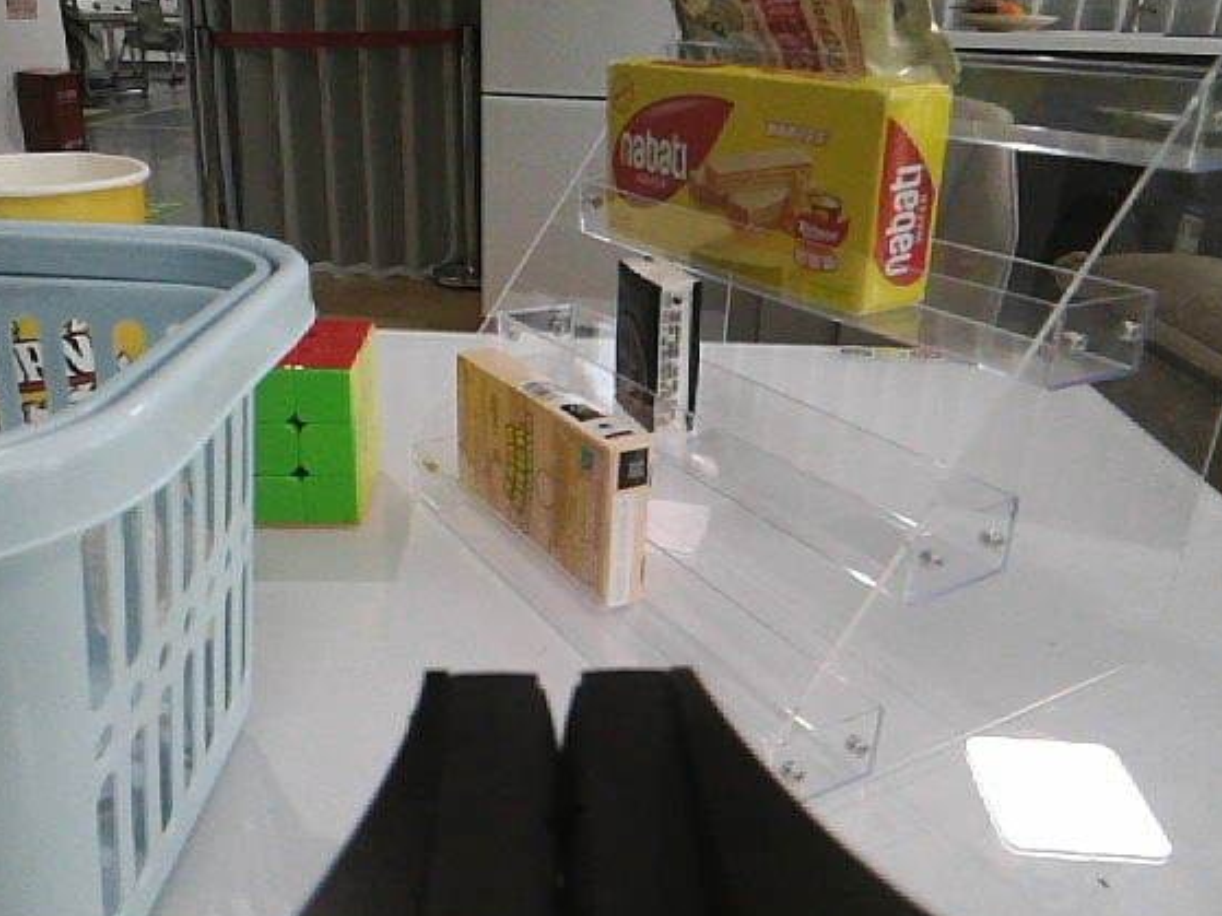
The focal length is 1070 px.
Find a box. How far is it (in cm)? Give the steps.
Position in the image: (777, 178)
Endpoints: (762, 282), (782, 71)
Span in the image = √((782 - 762)² + (282 - 71)²) = 212 px
Real span ≈ 9.1 cm
Distance from the camera = focal length · real span / span in the image = 1070 · 9.1 / 212 = 45.9 cm
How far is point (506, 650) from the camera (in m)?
0.479
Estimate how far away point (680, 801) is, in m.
0.091
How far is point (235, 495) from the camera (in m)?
0.355
